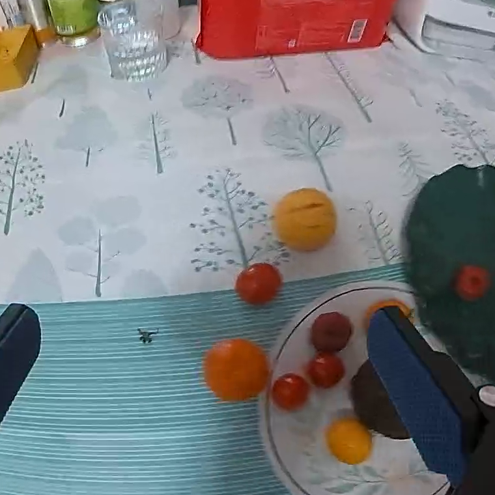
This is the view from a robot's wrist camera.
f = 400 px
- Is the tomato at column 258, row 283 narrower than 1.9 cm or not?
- No.
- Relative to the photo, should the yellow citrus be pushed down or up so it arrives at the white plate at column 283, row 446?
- Down.
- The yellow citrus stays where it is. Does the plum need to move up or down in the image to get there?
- Up.
